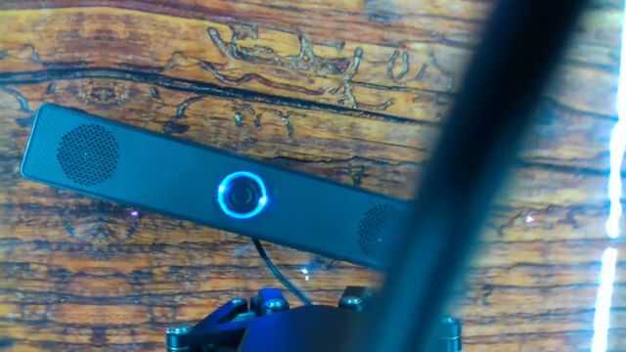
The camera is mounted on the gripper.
<question>the speaker near (135,167) broader than 3 cm</question>
<answer>Yes.</answer>
<question>How long is the speaker near (135,167) physically, in cm? Number only.</question>
<answer>28.1</answer>
